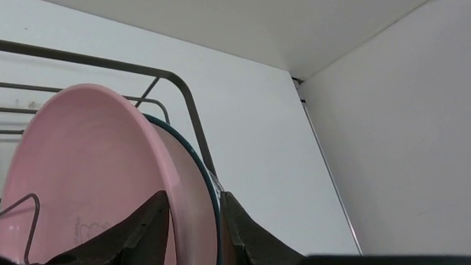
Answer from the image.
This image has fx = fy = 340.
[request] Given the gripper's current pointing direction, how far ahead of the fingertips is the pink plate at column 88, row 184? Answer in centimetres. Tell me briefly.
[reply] 4.2 centimetres in the pointing direction.
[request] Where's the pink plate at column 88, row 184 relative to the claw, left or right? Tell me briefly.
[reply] Left, I think.
